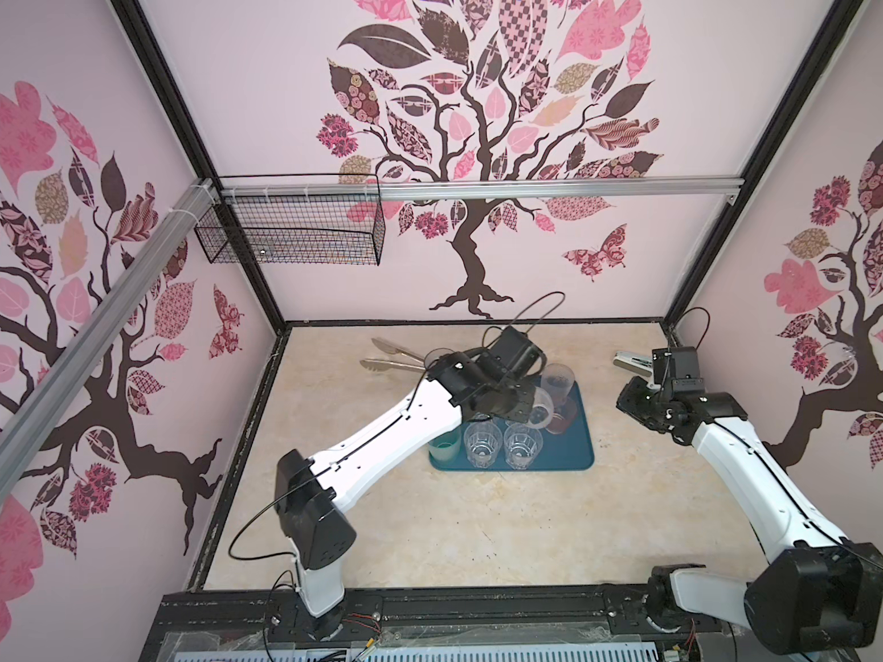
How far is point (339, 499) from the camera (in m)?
0.442
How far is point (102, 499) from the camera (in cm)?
65.5
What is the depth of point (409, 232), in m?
1.056
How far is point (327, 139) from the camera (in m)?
0.870
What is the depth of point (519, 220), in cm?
103.7
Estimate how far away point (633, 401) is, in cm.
75.0
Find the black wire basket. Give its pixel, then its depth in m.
(265, 216), 0.952 m
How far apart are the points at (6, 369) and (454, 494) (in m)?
0.737
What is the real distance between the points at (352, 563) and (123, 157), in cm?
82.1
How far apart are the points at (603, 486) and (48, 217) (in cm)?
106.3
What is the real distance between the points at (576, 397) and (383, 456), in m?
0.703
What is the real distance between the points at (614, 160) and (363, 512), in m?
0.948
